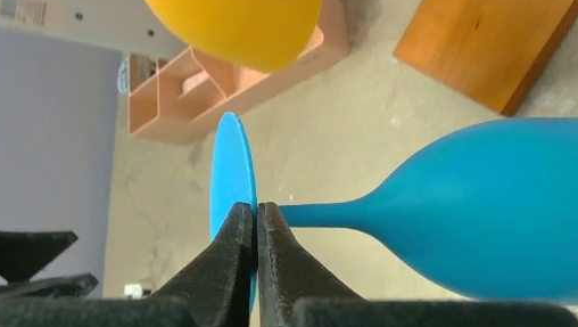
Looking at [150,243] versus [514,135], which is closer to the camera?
[514,135]

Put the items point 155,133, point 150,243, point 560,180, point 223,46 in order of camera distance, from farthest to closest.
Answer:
point 150,243, point 155,133, point 223,46, point 560,180

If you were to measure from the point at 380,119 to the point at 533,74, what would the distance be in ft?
0.474

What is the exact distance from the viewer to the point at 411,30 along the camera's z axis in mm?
446

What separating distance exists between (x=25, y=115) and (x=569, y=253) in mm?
869

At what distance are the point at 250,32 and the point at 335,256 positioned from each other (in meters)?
0.275

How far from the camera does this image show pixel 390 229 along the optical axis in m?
0.183

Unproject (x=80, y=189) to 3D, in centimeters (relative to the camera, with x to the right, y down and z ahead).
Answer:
(-38.4, 4.8, 88.4)

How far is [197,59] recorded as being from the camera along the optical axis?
587mm

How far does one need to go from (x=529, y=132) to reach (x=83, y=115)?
33.87 inches

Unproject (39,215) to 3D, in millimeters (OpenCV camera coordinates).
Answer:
(-433, 91, 830)

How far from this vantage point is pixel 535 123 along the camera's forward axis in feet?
0.644

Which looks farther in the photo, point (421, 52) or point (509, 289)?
point (421, 52)

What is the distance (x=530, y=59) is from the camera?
0.367 meters

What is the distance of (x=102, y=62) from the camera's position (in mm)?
942

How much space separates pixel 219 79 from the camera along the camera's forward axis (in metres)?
0.600

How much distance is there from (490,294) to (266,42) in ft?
0.634

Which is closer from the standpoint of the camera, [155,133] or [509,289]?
[509,289]

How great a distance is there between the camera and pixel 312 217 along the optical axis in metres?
0.174

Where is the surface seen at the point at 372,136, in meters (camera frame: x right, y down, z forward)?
(0.080, -0.027, 0.487)

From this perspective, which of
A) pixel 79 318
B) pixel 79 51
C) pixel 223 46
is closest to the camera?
pixel 79 318

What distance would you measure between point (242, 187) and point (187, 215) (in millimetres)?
571

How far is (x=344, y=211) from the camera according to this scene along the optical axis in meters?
0.181
